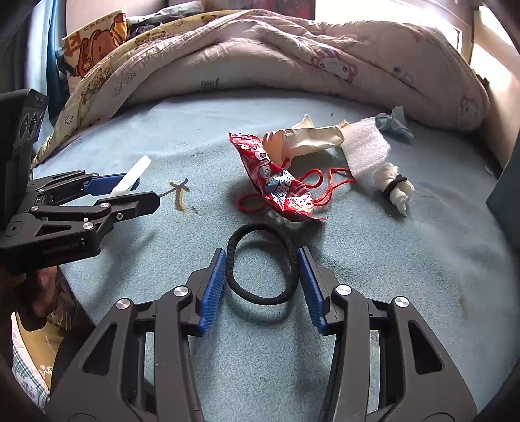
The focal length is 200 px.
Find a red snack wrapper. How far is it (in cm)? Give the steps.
Position in the image: (284, 192)
Edge pixels: (258, 191), (282, 167)
Span in the image = sqrt((282 - 258)^2 + (191 - 167)^2) = 34 px
Real span ≈ 2.5 cm
Distance from the camera = focal length * real span / span in the image = 200 * 2.5 / 34 = 14.7 cm
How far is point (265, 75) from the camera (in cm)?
37.7
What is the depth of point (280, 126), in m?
0.275
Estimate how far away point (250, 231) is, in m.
0.141
